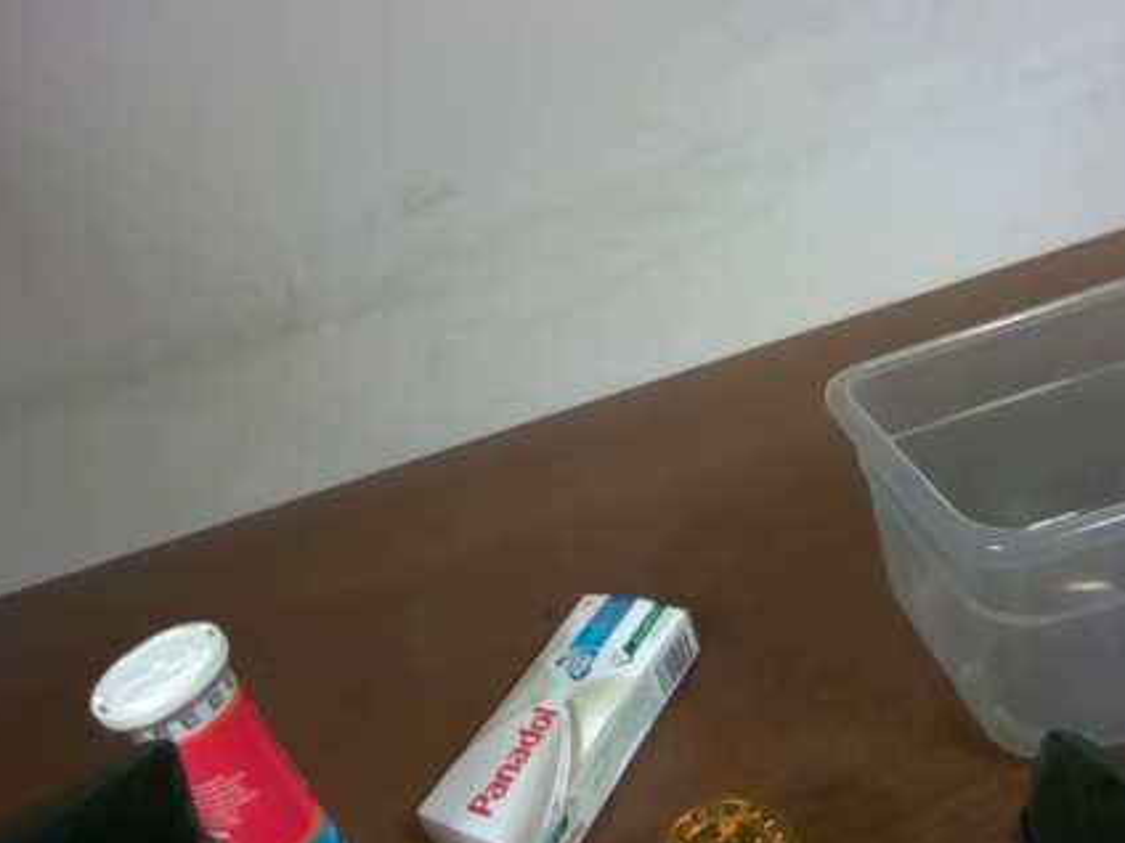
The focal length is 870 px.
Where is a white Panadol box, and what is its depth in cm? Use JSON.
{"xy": [513, 807], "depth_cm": 28.7}
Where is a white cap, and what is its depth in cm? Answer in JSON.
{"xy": [157, 677], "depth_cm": 20.2}
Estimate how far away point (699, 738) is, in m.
0.33
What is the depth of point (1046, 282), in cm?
58.2
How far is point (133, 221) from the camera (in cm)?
53.0
